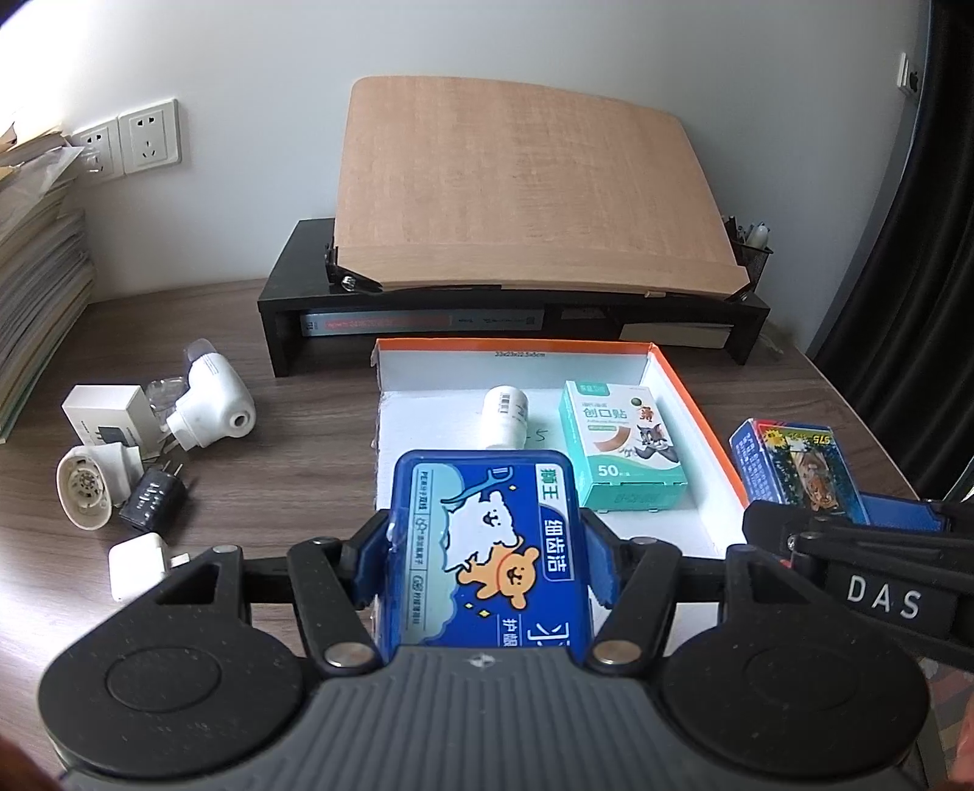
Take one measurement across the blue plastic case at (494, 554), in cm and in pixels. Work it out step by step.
True size: about 5.4 cm
Edges: (389, 555), (585, 554)
Size in the image = sqrt((585 - 389)^2 + (555 - 554)^2) = 196 px
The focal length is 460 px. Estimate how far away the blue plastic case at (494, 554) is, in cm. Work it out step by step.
Distance = focal length * true size / size in the image = 460 * 5.4 / 196 = 12.7 cm
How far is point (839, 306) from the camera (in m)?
0.675
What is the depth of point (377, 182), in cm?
34.3
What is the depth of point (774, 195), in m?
0.528
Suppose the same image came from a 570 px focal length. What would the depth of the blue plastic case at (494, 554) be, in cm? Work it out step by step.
Distance = focal length * true size / size in the image = 570 * 5.4 / 196 = 15.7 cm
